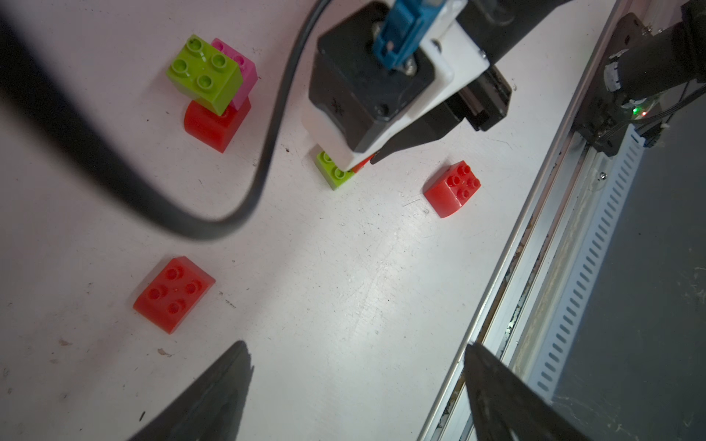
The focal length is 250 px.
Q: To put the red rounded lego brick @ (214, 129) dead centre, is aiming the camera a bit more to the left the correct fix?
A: Yes
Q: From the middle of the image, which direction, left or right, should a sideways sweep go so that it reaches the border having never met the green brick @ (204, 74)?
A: Right
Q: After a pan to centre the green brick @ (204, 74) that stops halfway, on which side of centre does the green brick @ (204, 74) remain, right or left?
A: Left
